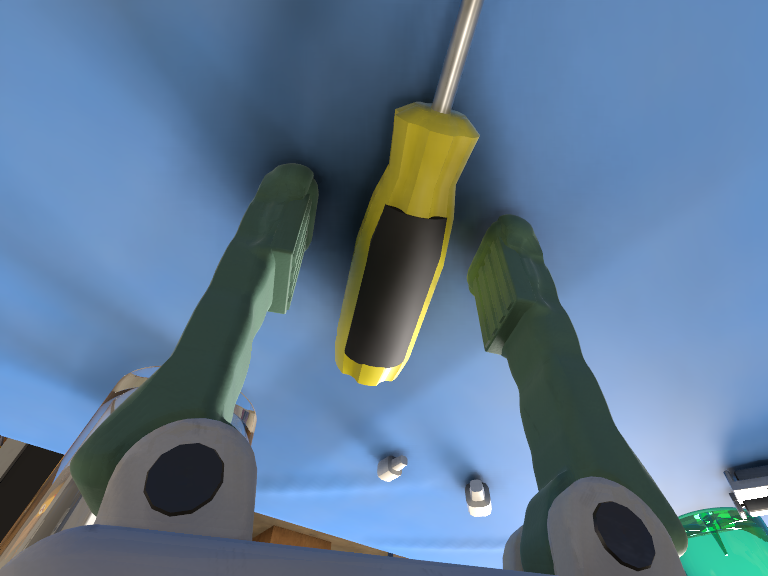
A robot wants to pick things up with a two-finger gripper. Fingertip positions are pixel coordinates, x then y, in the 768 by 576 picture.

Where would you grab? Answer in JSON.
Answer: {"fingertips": [[376, 448], [409, 470]]}

